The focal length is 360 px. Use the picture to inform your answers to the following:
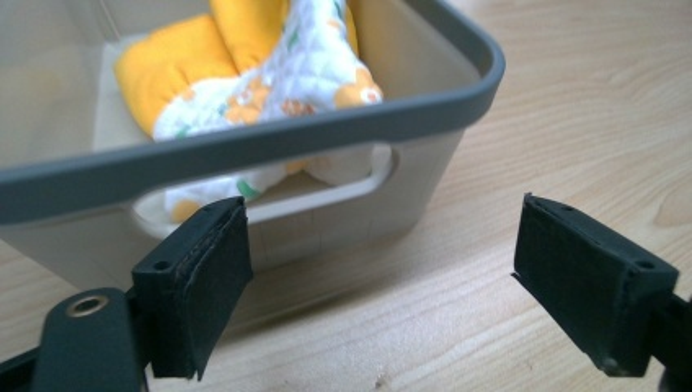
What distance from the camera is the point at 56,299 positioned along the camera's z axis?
0.498ft

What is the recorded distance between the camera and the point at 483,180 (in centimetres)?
21.6

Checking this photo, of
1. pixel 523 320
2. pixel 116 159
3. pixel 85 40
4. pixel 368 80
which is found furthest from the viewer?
pixel 85 40

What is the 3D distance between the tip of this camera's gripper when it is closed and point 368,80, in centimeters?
5.9

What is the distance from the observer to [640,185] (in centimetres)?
22.4

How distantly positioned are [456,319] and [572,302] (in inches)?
3.48

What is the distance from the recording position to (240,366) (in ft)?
0.459

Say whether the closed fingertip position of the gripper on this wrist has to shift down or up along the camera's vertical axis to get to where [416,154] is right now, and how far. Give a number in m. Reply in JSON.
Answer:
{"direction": "up", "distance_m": 0.023}

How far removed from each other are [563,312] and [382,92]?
0.177m

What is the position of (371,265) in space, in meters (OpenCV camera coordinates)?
(0.012, 0.034, 0.174)

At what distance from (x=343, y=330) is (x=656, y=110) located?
310mm

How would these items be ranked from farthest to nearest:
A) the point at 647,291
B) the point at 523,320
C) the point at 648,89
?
the point at 648,89 > the point at 523,320 > the point at 647,291

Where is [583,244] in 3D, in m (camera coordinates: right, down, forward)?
(0.049, 0.010, 0.073)

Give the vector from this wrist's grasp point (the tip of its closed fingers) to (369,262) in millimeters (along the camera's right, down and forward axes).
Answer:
(2, 25, 62)

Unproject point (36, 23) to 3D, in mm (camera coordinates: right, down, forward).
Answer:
(-163, -91, 185)

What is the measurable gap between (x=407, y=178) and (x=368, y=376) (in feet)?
0.264

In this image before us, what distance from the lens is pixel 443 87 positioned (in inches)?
6.64

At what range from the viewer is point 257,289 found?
0.528 ft

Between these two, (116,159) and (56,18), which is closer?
(116,159)

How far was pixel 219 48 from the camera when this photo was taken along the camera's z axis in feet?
0.709

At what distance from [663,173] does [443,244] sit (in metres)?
0.172

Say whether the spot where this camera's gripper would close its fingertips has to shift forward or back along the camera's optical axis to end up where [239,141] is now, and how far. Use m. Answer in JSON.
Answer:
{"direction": "back", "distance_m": 0.019}

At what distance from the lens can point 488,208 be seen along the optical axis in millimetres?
203

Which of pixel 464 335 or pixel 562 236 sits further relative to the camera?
pixel 464 335

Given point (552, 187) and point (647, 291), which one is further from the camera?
point (552, 187)

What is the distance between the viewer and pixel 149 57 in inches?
8.49

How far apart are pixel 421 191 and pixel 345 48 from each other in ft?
0.227
